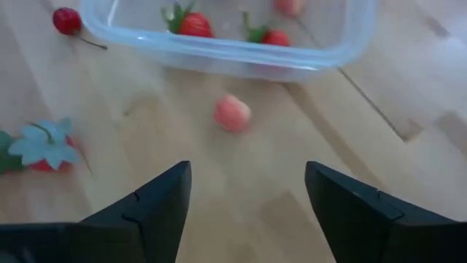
For the small pink berry at (232, 112) to reach the location of the cherry at (66, 17), what distances along the camera's left/right, up/down and forward/back are needed? A rough figure will do.

left 6 inches, up 3 inches, forward 2 inches

Is the width of the small pink berry smaller than 2.3 inches?

yes

